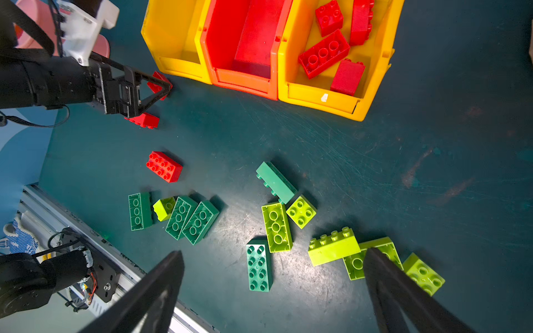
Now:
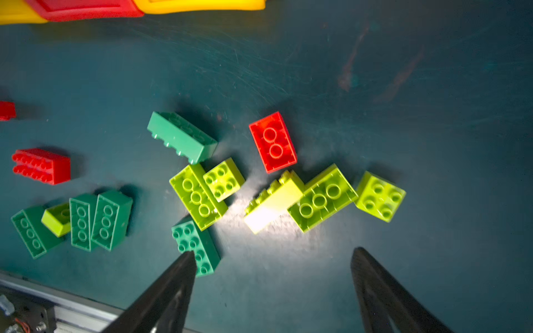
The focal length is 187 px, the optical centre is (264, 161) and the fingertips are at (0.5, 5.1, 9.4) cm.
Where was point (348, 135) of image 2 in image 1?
[402, 219]
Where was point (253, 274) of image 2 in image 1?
[297, 306]
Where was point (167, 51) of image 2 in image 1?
[280, 121]
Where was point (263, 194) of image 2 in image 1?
[326, 239]
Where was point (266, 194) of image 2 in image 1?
[329, 240]
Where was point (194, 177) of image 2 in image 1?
[281, 212]
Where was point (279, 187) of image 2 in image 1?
[343, 238]
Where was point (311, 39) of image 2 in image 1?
[387, 145]
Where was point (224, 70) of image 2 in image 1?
[317, 144]
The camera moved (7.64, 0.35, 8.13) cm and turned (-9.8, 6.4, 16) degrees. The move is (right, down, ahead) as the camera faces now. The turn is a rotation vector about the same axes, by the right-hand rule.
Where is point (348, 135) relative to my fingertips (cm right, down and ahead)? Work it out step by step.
In image 1: (402, 219)
Lens distortion: small
Without the rotation = (402, 219) rotated by (9.8, -6.4, -16) degrees = (375, 150)
Shift in x = 375 − 348 = 27 px
Pixels from centre = 375 − 264 = 111 px
Depth = (focal length × move right − pixels from centre × move ahead) / shift = (187 × 7.64 − 111 × 8.13) / 27 = (1428.68 − 902.43) / 27 = 526.25 / 27 = 19.5 cm
Right of the camera ≈ 8.7 cm
Down from the camera ≈ -2.6 cm
From the fingertips = (right, down, depth) − fingertips = (8.7, -2.6, 19.5) − (0.5, 5.1, 9.4) = (8.2, -7.7, 10.1) cm
Would the fingertips close on that exact spot? no
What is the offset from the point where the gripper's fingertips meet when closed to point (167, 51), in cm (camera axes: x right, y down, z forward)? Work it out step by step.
In image 1: (280, 121)
Lens distortion: small
Without the rotation = (280, 121) rotated by (9.8, -6.4, -16) degrees = (243, 86)
Shift in x = 243 − 167 = 76 px
Pixels from centre = 243 − 264 = -21 px
Depth = (focal length × move right − pixels from centre × move ahead) / shift = (187 × 7.64 − (-21) × 8.13) / 76 = (1428.68 − (-170.73)) / 76 = 1599.41 / 76 = 21.0 cm
Right of the camera ≈ -10.9 cm
Down from the camera ≈ -11.5 cm
From the fingertips = (right, down, depth) − fingertips = (-10.9, -11.5, 21.0) − (0.5, 5.1, 9.4) = (-11.4, -16.6, 11.6) cm
Would the fingertips close on that exact spot? no
